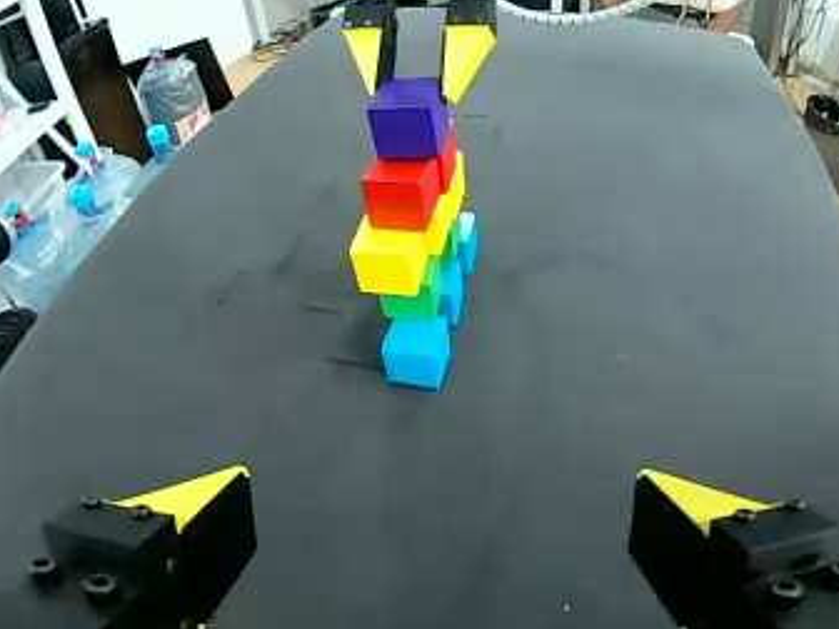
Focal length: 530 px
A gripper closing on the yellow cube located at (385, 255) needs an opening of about 0.037 metres.
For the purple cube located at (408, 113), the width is 0.036 metres.
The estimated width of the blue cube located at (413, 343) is 0.035 metres.
